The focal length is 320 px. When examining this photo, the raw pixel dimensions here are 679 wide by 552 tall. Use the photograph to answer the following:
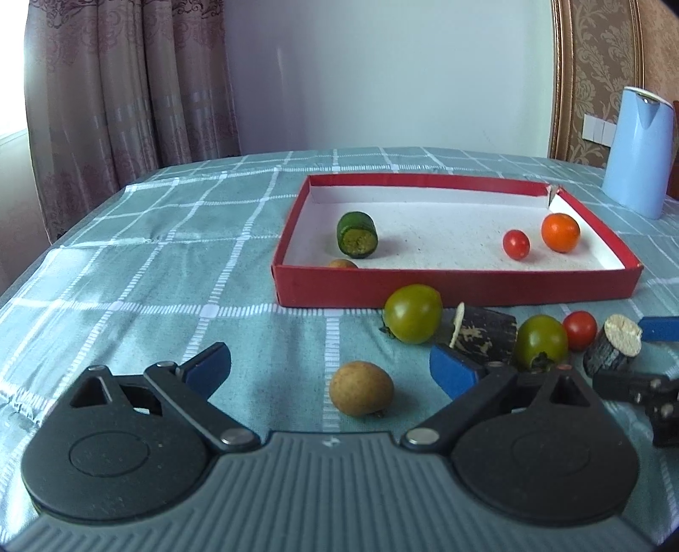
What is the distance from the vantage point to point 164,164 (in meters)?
0.879

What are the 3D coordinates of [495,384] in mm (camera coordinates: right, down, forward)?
(48, 34, 81)

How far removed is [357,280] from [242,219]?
0.191 m

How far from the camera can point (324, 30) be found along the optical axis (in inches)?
35.98

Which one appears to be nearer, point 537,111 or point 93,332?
point 93,332

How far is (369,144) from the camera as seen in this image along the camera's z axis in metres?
1.127

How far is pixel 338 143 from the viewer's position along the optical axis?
115.3cm

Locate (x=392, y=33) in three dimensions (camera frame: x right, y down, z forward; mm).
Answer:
(213, -830, 871)

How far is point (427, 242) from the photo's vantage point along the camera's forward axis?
278mm

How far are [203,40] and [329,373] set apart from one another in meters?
1.257

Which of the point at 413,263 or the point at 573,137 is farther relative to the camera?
the point at 573,137

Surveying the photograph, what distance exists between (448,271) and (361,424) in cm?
10.4

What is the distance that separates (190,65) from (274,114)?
0.396 meters

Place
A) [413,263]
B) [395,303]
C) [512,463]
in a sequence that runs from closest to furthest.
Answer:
1. [512,463]
2. [395,303]
3. [413,263]

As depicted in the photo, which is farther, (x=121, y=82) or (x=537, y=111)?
(x=537, y=111)

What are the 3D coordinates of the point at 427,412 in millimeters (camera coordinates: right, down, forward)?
(48, 72, 144)

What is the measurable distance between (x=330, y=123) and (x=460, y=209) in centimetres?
93.3

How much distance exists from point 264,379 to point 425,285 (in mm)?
112

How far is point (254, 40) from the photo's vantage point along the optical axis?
0.973 metres

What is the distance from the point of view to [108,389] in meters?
0.069

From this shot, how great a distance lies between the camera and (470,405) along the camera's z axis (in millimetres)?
71

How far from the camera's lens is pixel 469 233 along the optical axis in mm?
289

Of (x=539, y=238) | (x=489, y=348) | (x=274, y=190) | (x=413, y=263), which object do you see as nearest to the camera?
(x=489, y=348)
